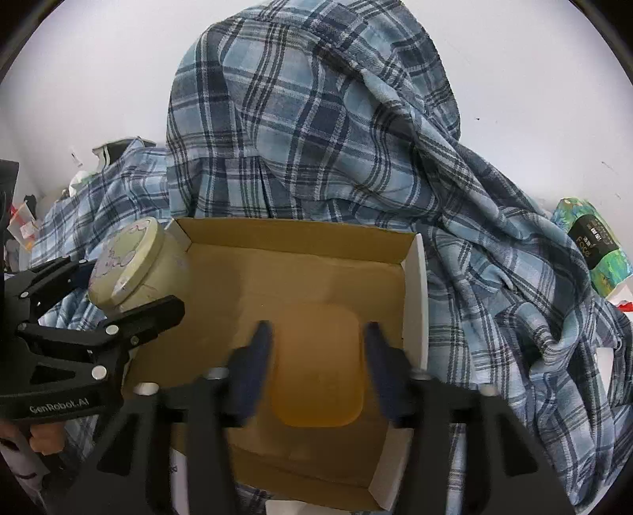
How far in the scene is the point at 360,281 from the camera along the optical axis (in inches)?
7.78

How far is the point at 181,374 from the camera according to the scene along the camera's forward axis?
6.49 inches

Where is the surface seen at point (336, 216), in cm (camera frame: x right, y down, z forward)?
(1.7, -3.9, 19.8)

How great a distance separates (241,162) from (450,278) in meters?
0.20

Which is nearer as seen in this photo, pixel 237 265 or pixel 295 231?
pixel 295 231

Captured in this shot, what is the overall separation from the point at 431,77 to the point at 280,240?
7.57 inches

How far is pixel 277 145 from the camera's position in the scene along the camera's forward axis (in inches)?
6.20

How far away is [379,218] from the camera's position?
0.665ft

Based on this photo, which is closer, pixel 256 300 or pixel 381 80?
pixel 381 80

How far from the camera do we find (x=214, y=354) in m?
0.17

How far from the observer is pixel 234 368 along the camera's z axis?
0.08 metres

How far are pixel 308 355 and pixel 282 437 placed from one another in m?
0.08

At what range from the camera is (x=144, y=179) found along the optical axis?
0.25 metres

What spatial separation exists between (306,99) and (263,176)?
8.3 cm

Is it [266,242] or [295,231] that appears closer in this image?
[295,231]

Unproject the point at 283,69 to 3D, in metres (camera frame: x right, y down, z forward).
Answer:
(-0.021, -0.129, 0.123)

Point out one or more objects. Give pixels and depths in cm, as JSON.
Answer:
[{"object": "blue plaid shirt", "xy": [316, 118], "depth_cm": 14.0}, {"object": "orange case", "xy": [318, 368], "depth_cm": 9.7}]

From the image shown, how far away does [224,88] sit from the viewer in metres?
0.14
